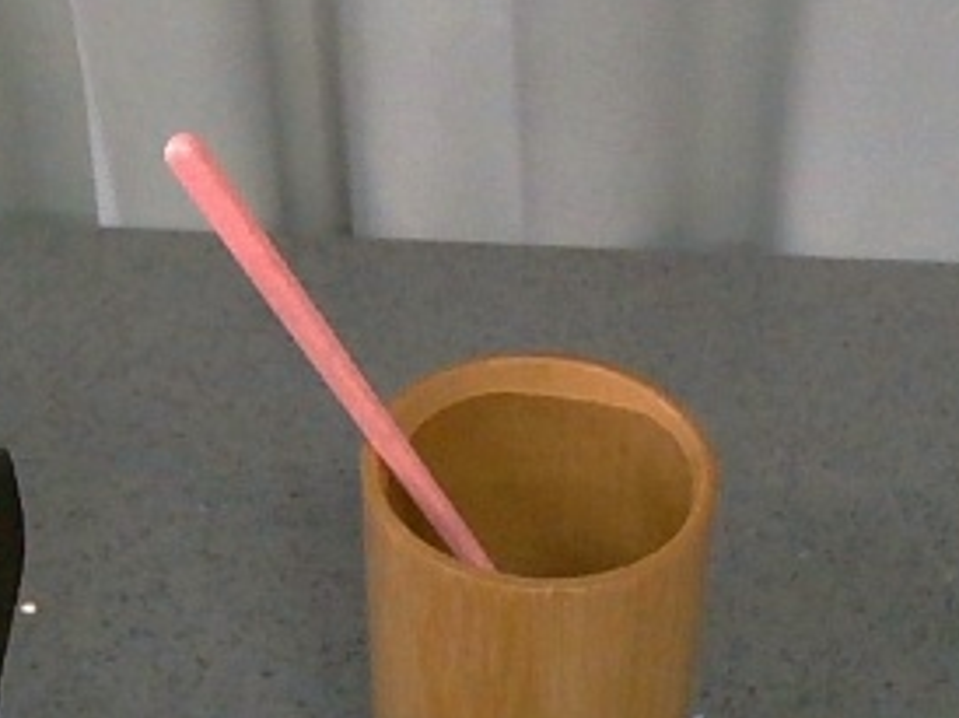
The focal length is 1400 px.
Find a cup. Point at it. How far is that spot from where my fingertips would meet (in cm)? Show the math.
Where the fingertips would meet: pixel (563, 493), depth ≈ 10.0 cm
Cup: pixel (533, 684), depth ≈ 30.3 cm
Ahead = object depth - fingertip depth = 30.3 - 10.0 = 20.3 cm
Right of the fingertips ≈ 0.9 cm
Down from the fingertips ≈ 8.7 cm
Straight-line distance = √(ahead² + right² + down²) = √(20.3² + 0.9² + 8.7²) = 22.1 cm
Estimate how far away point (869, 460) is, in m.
0.517
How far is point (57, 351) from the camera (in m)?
0.585
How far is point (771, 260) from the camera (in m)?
0.635
